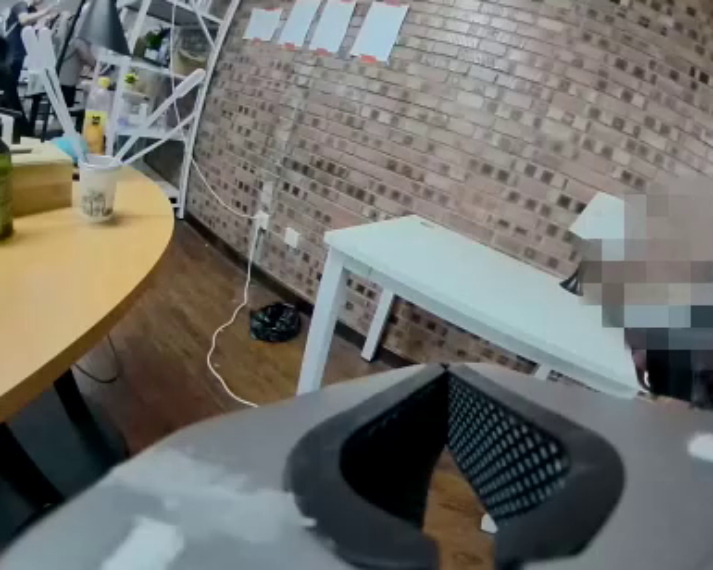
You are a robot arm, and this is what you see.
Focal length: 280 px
### Guess how far the spot at pixel [513, 147] is from the lens. In cm, please.
85.5 centimeters

### How far does the spot at pixel [578, 150] lie from the point of view of this shot in cm?
72.8 centimeters

### Check if the spot at pixel [402, 95] is closer to camera than the spot at pixel [300, 160]. True or false?
True

